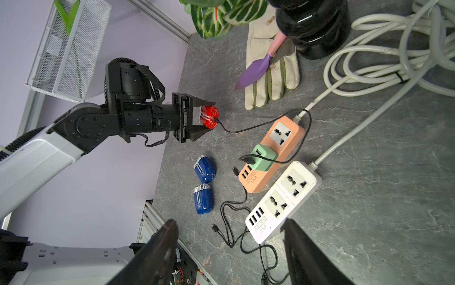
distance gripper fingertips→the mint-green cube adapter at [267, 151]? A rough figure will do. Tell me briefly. The separation between the fingertips and the mint-green cube adapter at [267, 151] measures 7 inches.
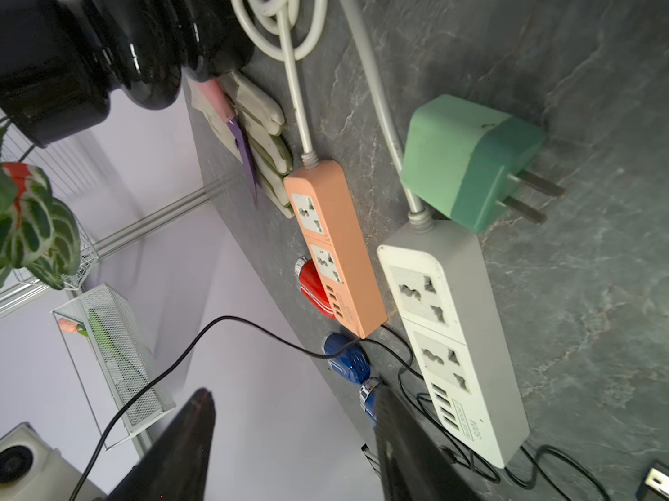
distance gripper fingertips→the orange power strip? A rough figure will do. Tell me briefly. The separation between the fingertips and the orange power strip measures 6 inches.
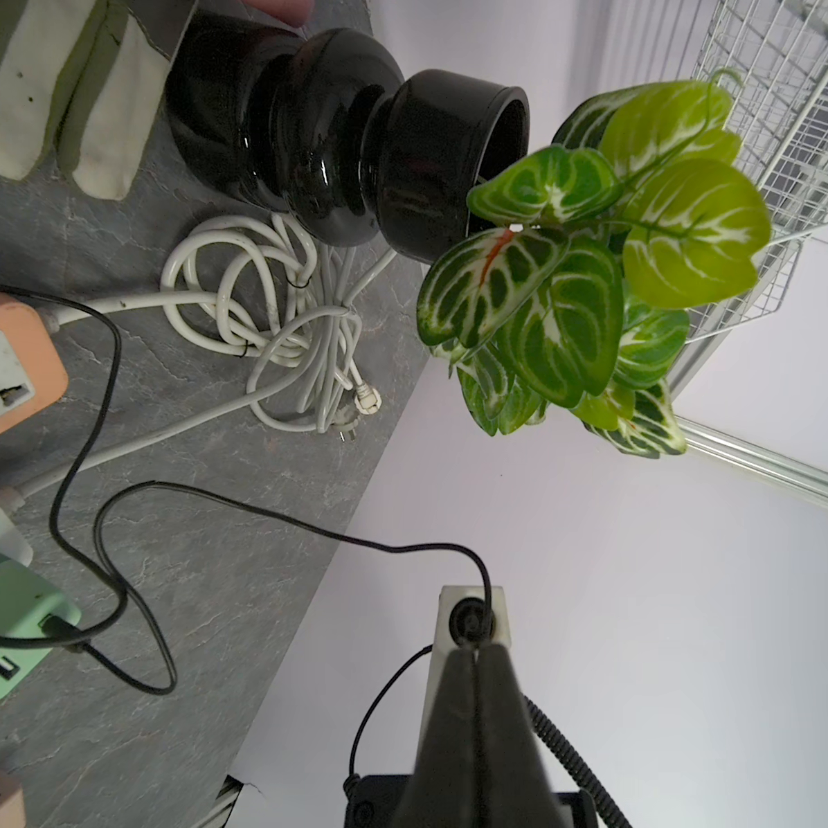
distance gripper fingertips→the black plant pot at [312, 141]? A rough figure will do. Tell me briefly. The separation between the fingertips and the black plant pot at [312, 141] measures 9 inches.
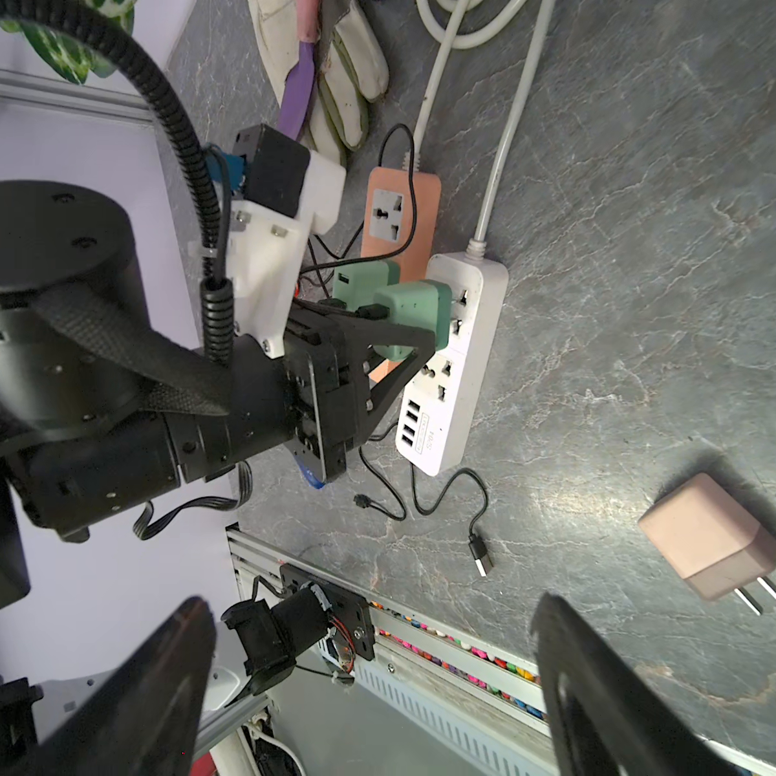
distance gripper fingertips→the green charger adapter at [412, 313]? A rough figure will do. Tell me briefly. The separation between the fingertips and the green charger adapter at [412, 313] measures 8 inches.
